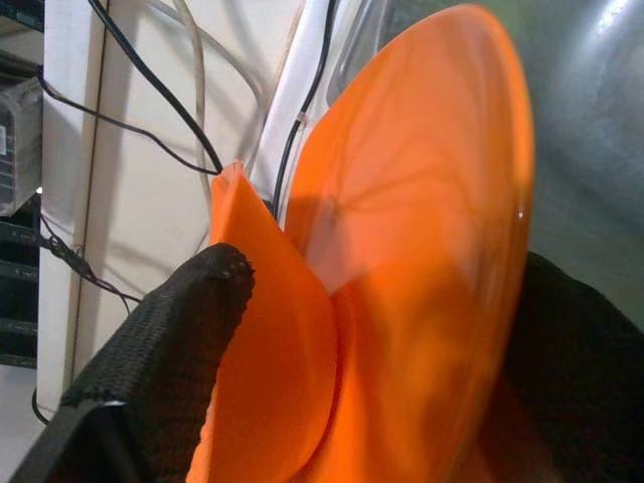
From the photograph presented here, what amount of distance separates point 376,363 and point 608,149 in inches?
10.20

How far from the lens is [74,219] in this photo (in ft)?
1.49

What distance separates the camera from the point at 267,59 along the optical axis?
409mm

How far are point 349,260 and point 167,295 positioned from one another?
3.13 inches

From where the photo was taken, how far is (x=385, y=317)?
0.11m

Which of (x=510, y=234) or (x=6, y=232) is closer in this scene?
(x=510, y=234)

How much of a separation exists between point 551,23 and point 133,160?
1.344ft

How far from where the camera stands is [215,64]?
1.321ft

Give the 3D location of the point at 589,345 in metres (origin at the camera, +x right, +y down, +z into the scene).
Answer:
(0.043, 0.017, 0.066)

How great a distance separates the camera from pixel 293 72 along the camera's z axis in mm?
409

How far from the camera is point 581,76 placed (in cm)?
29.9

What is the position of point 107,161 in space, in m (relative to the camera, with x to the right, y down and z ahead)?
(-0.236, -0.087, 0.440)

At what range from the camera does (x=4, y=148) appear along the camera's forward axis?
358mm

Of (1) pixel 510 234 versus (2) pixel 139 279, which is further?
(2) pixel 139 279

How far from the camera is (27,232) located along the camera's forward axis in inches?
20.40

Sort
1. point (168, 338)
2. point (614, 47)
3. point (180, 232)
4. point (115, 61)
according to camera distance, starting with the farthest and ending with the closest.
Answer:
1. point (180, 232)
2. point (115, 61)
3. point (614, 47)
4. point (168, 338)

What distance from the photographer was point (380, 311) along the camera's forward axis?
4.33 inches

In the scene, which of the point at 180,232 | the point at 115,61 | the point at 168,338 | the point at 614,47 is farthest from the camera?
the point at 180,232

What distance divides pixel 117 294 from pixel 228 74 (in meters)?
0.33

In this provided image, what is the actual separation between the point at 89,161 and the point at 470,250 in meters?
0.46

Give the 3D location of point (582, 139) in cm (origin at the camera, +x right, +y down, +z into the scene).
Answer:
(17.9, -7.1, 28.2)

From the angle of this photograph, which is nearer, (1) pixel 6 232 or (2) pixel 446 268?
(2) pixel 446 268

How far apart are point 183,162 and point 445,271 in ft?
1.35
